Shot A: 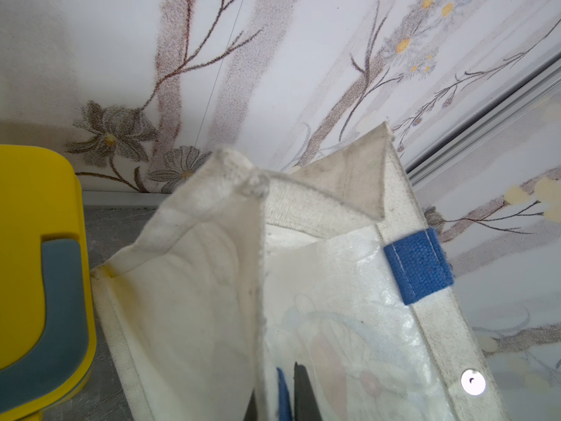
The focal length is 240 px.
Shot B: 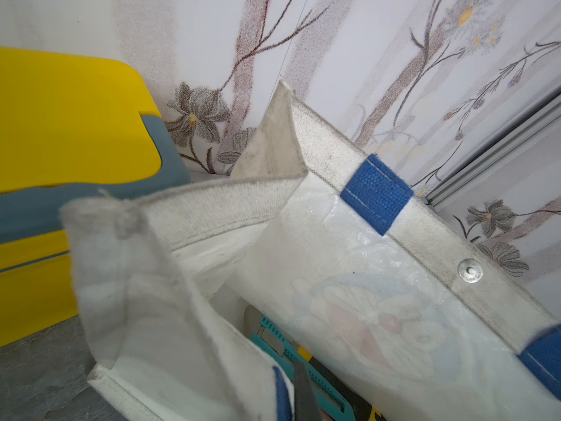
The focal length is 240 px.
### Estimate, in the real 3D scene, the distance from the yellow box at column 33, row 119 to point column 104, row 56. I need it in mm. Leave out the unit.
143

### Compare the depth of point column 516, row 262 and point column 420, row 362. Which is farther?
point column 516, row 262

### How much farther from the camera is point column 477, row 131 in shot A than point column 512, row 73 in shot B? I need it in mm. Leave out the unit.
84

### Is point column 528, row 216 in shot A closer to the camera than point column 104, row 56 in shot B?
No

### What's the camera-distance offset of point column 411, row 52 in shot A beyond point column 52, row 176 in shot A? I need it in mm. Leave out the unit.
184

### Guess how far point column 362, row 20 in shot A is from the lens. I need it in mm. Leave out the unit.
291

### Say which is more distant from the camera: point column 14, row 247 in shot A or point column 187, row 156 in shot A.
point column 187, row 156 in shot A

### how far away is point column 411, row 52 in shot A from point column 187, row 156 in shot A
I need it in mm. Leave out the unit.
380

